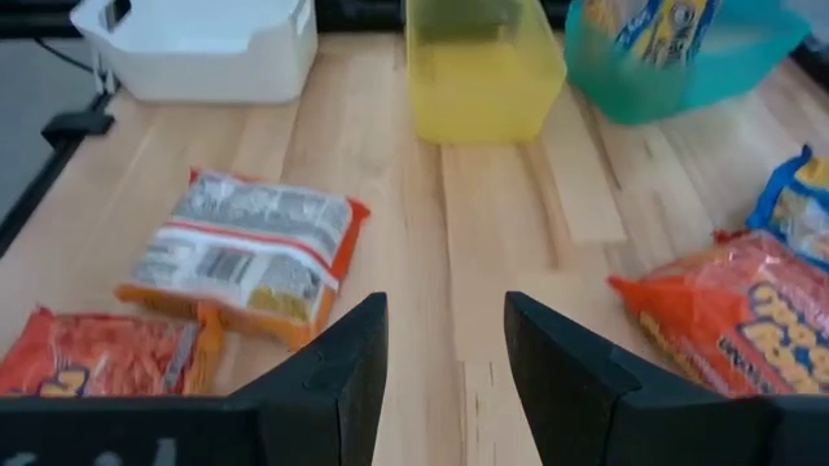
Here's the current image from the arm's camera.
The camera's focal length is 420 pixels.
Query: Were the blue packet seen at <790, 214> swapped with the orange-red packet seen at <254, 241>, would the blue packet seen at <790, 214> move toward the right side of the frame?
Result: no
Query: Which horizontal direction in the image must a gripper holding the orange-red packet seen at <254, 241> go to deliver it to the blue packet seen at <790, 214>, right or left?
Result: right
